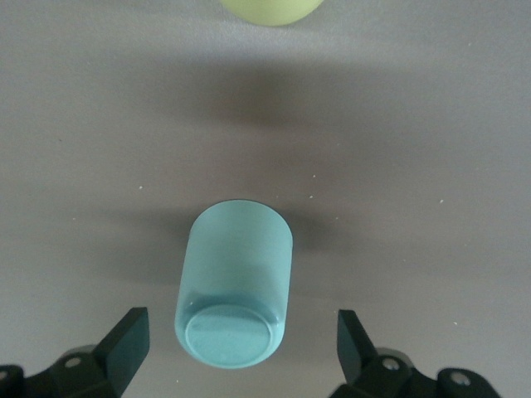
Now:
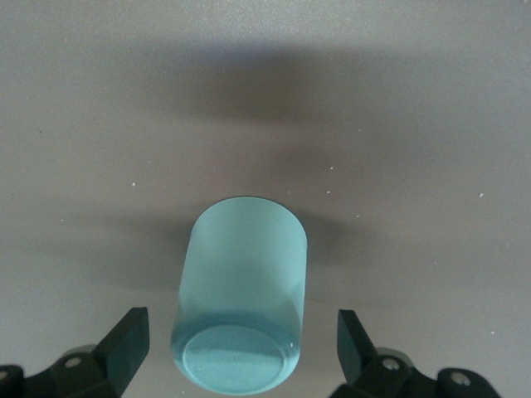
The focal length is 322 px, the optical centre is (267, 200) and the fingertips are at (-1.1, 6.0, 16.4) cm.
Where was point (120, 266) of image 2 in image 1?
[125, 261]
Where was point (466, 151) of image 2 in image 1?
[430, 161]
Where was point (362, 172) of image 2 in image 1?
[341, 179]
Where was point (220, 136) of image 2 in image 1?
[216, 145]
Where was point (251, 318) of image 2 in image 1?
[243, 299]
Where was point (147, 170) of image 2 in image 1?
[152, 174]
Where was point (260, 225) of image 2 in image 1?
[251, 224]
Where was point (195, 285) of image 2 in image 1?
[196, 274]
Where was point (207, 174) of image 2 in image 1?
[205, 179]
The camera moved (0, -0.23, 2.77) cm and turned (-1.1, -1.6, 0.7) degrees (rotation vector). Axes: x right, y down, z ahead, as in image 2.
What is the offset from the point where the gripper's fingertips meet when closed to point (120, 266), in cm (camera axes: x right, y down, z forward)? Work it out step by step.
Match in image 1: (125, 261)
Lens distortion: small
Corrected for the turn = (125, 261) rotated by (1.1, 1.6, -0.7) degrees = (137, 256)
Parallax in x = 137 - 120 = 17 px
Pixels from centre = 137 - 267 = -130 px
Depth = (focal length * move right - pixels from centre * move ahead) / parallax = (322 * 0 - (-130) * 2.77) / 17 = (0 - (-360.1)) / 17 = 360.1 / 17 = 21.2 cm
Right of the camera = (x - centre x) * depth / focal length = (120 - 267) * 21.2 / 322 = -9.7 cm
Down from the camera = (y - centre y) * depth / focal length = (266 - 200) * 21.2 / 322 = 4.3 cm
Offset = (right, down, depth) - fingertips = (-9.7, 4.3, 21.2) - (-1.1, 6.0, 16.4) = (-8.6, -1.7, 4.8) cm
Between the fingers? no
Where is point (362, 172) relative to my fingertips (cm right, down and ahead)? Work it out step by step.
Match in image 1: (341, 179)
Lens distortion: small
Corrected for the turn = (341, 179) rotated by (1.1, 1.6, -0.7) degrees = (350, 172)
Parallax in x = 350 - 362 = -12 px
Pixels from centre = 350 - 267 = 83 px
Depth = (focal length * move right - pixels from centre * move ahead) / parallax = (322 * 0 - 83 * 2.77) / (-12) = (0 - 229.91) / (-12) = -229.91 / (-12) = 19.2 cm
Right of the camera = (x - centre x) * depth / focal length = (362 - 267) * 19.2 / 322 = 5.7 cm
Down from the camera = (y - centre y) * depth / focal length = (172 - 200) * 19.2 / 322 = -1.7 cm
Offset = (right, down, depth) - fingertips = (5.7, -1.7, 19.2) - (-1.1, 6.0, 16.4) = (6.8, -7.7, 2.8) cm
Between the fingers? no
